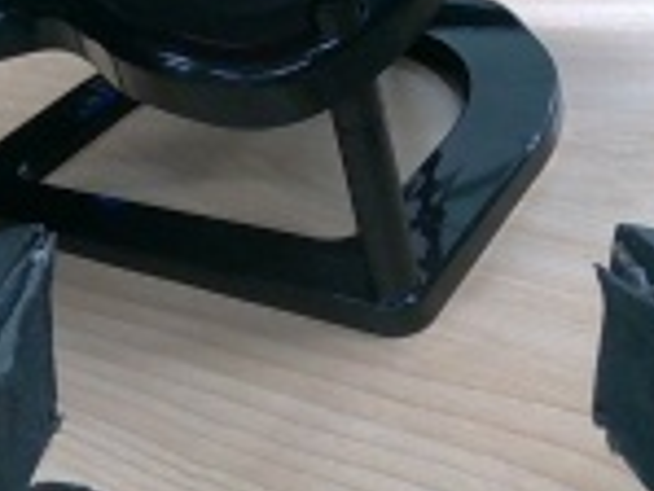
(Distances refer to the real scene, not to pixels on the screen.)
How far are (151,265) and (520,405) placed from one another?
0.158m

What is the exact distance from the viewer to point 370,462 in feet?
0.919

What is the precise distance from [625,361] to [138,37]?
22.6 cm

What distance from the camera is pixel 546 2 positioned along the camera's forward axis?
19.84 inches

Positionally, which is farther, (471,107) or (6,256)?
(471,107)

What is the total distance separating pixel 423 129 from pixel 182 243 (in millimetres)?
122

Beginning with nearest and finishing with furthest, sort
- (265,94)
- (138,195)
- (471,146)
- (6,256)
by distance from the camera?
(6,256), (265,94), (471,146), (138,195)

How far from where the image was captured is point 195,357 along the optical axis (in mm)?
332

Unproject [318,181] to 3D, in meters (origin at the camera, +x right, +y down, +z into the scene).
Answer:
(-0.005, -0.027, 0.409)

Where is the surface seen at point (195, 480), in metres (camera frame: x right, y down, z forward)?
(-0.040, 0.071, 0.287)

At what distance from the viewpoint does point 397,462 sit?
27.8 cm

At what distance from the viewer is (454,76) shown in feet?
1.471

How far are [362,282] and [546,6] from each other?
0.239 m

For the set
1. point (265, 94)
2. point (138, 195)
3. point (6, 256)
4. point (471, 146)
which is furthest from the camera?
point (138, 195)

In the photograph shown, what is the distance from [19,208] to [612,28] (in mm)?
291

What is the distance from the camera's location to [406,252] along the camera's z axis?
31.0 centimetres

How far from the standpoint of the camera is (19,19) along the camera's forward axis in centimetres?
33.4

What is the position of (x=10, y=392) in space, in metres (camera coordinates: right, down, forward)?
(-0.028, 0.013, 0.083)

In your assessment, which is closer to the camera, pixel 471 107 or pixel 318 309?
pixel 318 309

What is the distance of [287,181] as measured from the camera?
16.33 inches

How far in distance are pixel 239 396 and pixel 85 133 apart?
0.732 ft

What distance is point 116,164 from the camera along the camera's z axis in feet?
1.513
